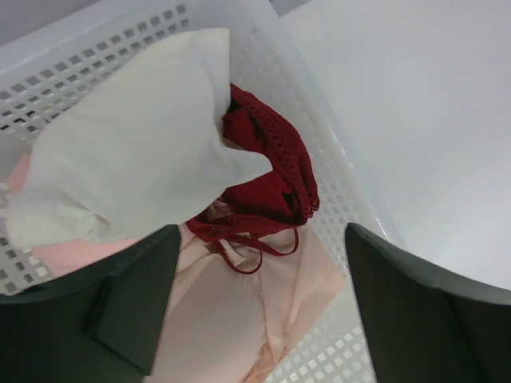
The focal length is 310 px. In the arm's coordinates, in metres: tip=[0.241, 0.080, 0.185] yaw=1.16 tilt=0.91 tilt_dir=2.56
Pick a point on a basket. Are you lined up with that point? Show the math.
Basket: at (52, 65)
Where the gripper would land if lowered vertically: (231, 217)
Error right in the image ~ -0.124 m
Error up in the image ~ 0.105 m
Image right, in the arm's axes = (cos(yaw), sin(yaw)) = (cos(1.16), sin(1.16)) = (0.399, 0.917)
Image up, in the arm's axes = (-sin(yaw), cos(yaw)) = (-0.917, 0.399)
Move = error right * image right + error up * image up = -0.124 * (0.399, 0.917) + 0.105 * (-0.917, 0.399) = (-0.146, -0.072) m
Target = tip + move = (0.241, 0.080) + (-0.146, -0.072) = (0.095, 0.008) m
Length of the move = sqrt((-0.146)**2 + (-0.072)**2) = 0.163 m
Lined up (within 0.02 m)? 0.163 >= 0.02, so no
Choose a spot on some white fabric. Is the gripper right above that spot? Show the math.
White fabric: at (133, 161)
Where the gripper would land if lowered vertically: (231, 217)
Error right in the image ~ -0.068 m
Error up in the image ~ 0.039 m
Image right, in the arm's axes = (cos(yaw), sin(yaw)) = (cos(1.16), sin(1.16)) = (0.399, 0.917)
Image up, in the arm's axes = (-sin(yaw), cos(yaw)) = (-0.917, 0.399)
Move = error right * image right + error up * image up = -0.068 * (0.399, 0.917) + 0.039 * (-0.917, 0.399) = (-0.063, -0.047) m
Target = tip + move = (0.241, 0.080) + (-0.063, -0.047) = (0.178, 0.033) m
Length of the move = sqrt((-0.063)**2 + (-0.047)**2) = 0.079 m
Lined up (within 0.02 m)? 0.079 >= 0.02, so no
